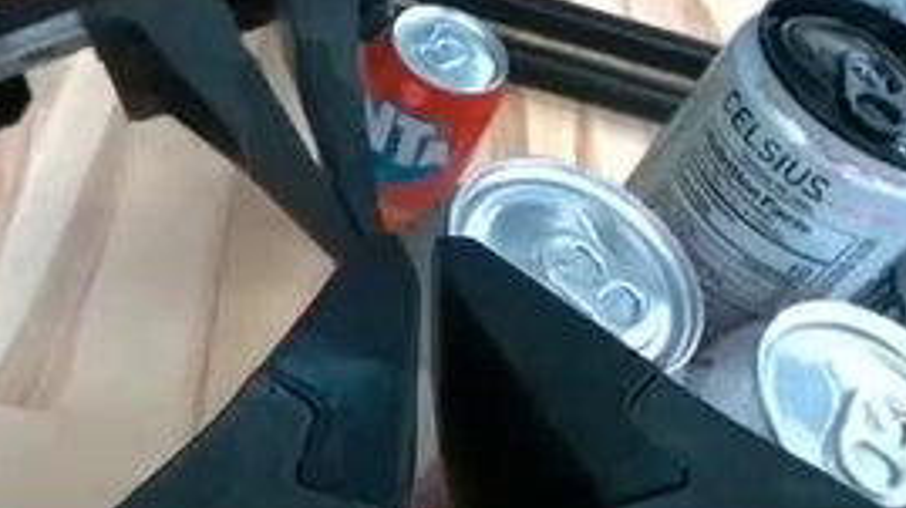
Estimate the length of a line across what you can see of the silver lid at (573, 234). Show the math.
Real span ≈ 5.2 cm
Endpoints: (478, 173), (701, 317)
Span in the image = √((701 - 478)² + (317 - 173)²) = 265 px
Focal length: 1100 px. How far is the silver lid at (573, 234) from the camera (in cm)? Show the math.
Distance from the camera = focal length × real span / span in the image = 1100 × 5.2 / 265 = 21.6 cm
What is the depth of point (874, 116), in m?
0.223
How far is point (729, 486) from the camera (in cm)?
6.0
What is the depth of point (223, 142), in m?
0.253
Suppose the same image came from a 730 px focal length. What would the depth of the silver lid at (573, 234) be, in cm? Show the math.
Distance from the camera = focal length × real span / span in the image = 730 × 5.2 / 265 = 14.3 cm
